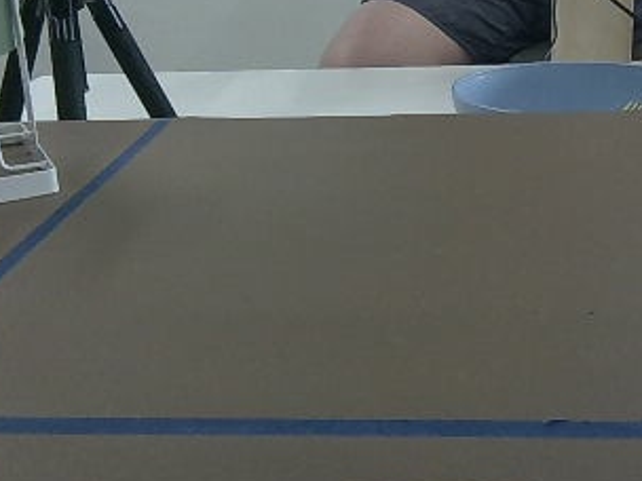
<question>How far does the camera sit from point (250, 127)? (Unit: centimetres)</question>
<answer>67.6 centimetres.</answer>
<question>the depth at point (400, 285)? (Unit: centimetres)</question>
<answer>41.5 centimetres.</answer>
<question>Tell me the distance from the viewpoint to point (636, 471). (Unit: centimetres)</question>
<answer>28.3 centimetres.</answer>
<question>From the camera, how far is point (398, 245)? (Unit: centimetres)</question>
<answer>45.9 centimetres.</answer>
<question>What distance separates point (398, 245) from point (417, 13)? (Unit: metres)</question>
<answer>1.028 metres.</answer>
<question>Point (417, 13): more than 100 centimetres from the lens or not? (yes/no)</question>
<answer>Yes.</answer>
